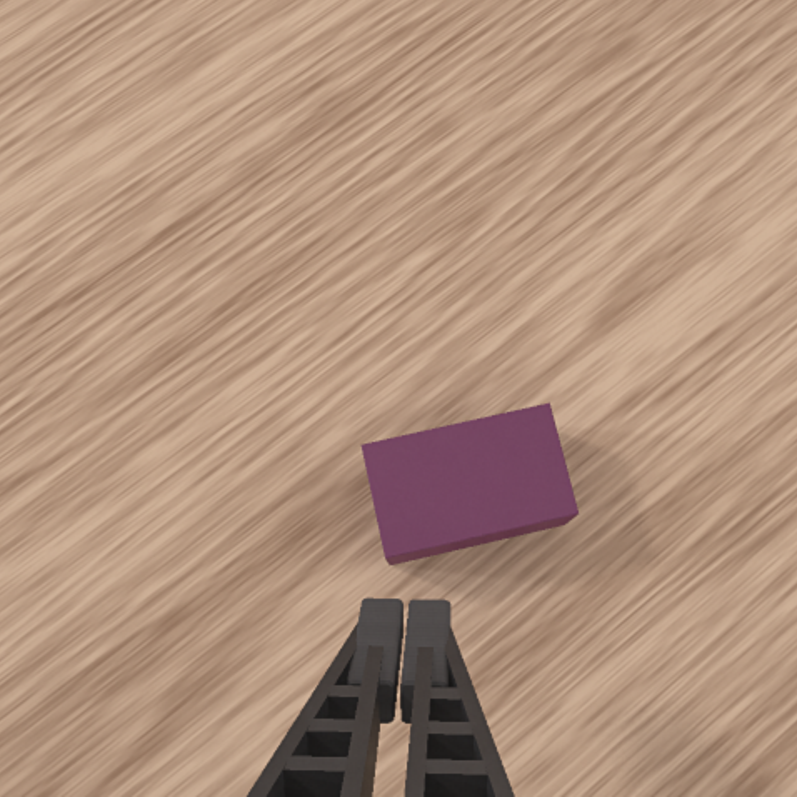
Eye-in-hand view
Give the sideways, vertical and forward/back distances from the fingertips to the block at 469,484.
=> Right 0.5 inches, up 0.1 inches, forward 2.0 inches
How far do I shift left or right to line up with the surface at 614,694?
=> Right 1.9 inches
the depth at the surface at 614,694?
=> 9.4 inches
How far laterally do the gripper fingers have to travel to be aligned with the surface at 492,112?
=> Right 0.7 inches
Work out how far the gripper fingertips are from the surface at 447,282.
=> 4.4 inches
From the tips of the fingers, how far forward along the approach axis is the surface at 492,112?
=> 5.4 inches
